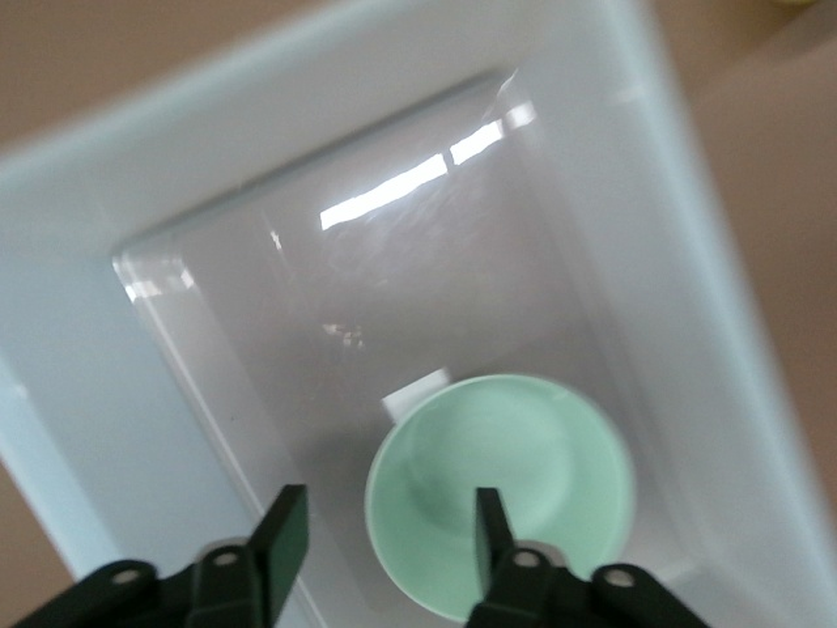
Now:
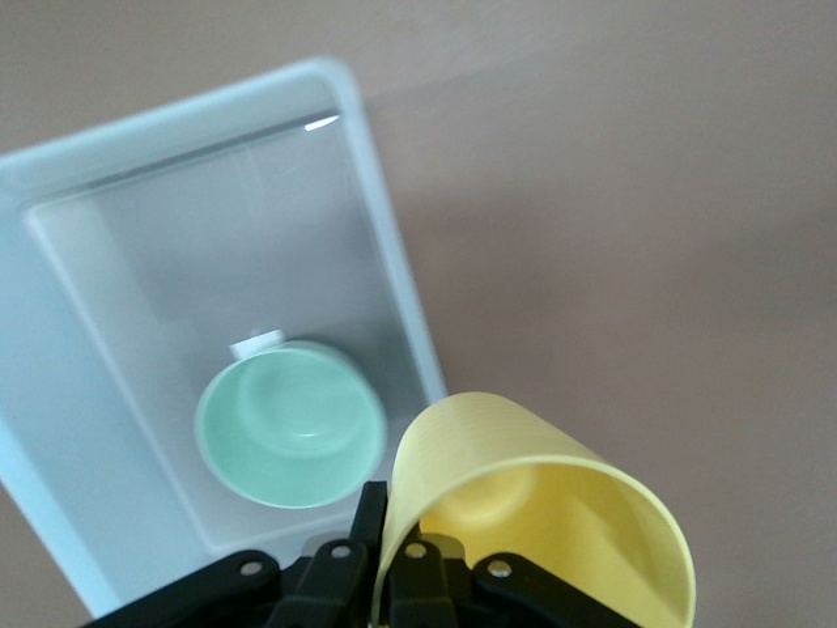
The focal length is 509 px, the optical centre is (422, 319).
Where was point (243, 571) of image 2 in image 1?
on the gripper
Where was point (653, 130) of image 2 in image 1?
out of view
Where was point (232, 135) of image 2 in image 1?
[371, 117]
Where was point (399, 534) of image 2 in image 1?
on the gripper
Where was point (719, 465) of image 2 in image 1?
out of view
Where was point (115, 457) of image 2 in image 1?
hidden
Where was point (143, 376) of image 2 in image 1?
[269, 458]
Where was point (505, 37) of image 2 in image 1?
out of view
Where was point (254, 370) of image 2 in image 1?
[416, 429]
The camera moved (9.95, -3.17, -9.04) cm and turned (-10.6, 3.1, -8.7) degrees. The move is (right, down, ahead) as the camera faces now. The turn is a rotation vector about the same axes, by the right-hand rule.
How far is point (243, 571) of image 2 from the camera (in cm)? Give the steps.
In image 1: it moves with the camera, so can't triangulate
Estimated depth ≈ 10.7 cm
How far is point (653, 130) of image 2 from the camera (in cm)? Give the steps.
In image 1: out of view, so can't triangulate
Estimated depth ≈ 32.9 cm
